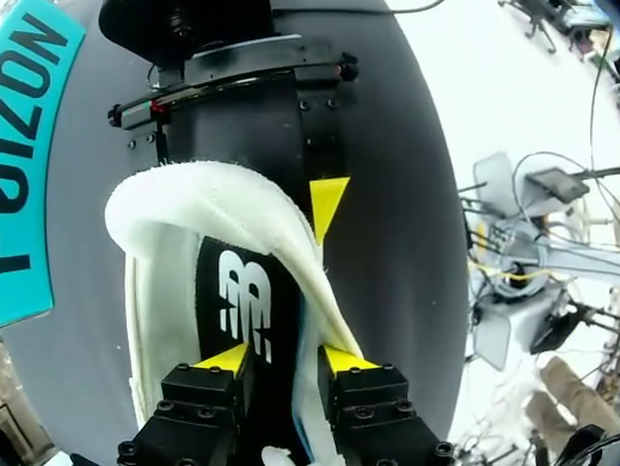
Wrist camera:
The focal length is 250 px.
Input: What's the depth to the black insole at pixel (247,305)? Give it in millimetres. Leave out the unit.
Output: 125
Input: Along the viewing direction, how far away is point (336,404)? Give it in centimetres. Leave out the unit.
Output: 7.3
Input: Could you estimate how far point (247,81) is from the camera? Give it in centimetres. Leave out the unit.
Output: 11.6
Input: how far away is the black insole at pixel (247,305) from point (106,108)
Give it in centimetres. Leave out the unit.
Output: 23.1
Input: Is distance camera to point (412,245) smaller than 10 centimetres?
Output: Nope.
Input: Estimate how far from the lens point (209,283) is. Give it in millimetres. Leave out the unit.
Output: 127
